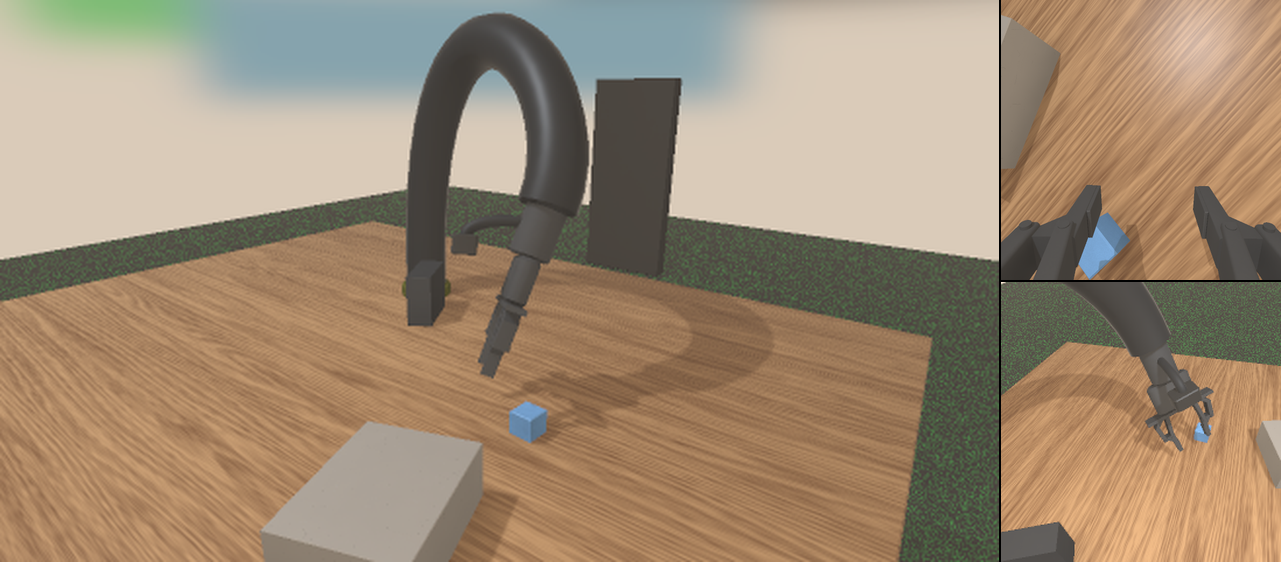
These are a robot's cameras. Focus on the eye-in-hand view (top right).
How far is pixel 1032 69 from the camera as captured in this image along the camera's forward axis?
0.198m

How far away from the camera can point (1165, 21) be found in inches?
7.56

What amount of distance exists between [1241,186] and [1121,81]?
0.130 m

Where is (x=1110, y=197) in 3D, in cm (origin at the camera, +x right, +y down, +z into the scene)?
(-2.6, 4.9, 19.3)

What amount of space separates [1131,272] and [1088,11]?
0.766 ft

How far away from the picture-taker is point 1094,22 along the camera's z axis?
0.212 meters

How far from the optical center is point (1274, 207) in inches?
6.20

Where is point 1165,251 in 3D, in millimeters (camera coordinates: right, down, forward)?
(19, 87, 177)

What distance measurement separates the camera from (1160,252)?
17.8cm

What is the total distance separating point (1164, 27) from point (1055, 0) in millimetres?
118

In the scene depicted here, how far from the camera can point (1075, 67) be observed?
21.4 cm

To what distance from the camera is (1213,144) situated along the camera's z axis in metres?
0.173

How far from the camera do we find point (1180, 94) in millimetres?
183

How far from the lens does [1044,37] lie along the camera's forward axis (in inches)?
8.92

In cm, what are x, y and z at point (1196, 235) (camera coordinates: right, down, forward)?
(4.2, 7.3, 17.1)
